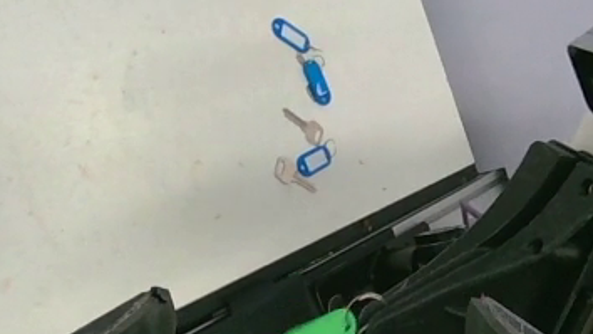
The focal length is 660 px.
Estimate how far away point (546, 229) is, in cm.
27.3
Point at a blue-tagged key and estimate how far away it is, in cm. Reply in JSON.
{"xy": [287, 32], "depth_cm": 66.0}
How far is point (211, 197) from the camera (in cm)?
56.8
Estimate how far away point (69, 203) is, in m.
0.479
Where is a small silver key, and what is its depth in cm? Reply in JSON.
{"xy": [314, 133], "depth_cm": 66.6}
